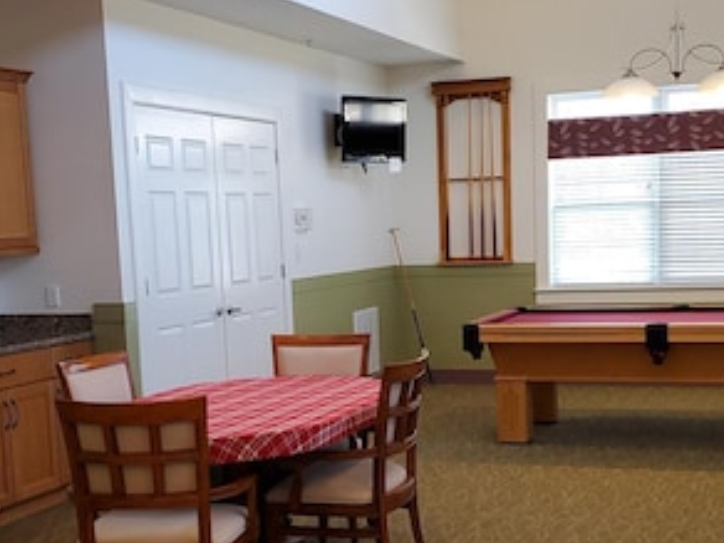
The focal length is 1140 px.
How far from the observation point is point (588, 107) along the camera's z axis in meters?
9.67

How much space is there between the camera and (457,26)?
9954mm

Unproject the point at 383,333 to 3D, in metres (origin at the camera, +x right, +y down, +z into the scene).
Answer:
(0.19, 0.55, 10.00)

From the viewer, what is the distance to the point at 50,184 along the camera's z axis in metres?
6.62

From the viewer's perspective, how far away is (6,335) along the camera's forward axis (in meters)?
6.22

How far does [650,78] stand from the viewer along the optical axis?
9.45m

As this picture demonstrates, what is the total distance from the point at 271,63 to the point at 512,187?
8.67 feet

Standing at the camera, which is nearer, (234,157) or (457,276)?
(234,157)

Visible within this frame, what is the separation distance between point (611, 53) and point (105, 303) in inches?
197

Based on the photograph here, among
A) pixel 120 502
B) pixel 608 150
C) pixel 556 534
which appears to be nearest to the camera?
pixel 120 502

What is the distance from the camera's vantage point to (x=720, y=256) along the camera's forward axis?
30.9 ft

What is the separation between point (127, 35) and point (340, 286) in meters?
3.10

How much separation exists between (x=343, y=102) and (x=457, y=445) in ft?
10.5

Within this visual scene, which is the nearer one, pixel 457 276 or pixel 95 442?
pixel 95 442

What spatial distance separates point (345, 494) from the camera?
13.9 ft

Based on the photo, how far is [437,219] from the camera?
10.2m

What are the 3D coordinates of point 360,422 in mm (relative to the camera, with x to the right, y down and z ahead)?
(-4, 561, 4196)

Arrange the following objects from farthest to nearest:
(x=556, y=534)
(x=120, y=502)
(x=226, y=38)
(x=226, y=38)
(x=556, y=534)
(x=120, y=502)

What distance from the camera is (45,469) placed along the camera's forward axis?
601cm

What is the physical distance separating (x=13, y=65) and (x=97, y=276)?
127 centimetres

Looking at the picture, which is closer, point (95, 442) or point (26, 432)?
point (95, 442)

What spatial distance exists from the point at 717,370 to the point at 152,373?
3283 millimetres

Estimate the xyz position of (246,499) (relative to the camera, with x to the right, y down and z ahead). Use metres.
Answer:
(-0.41, 0.82, 4.07)
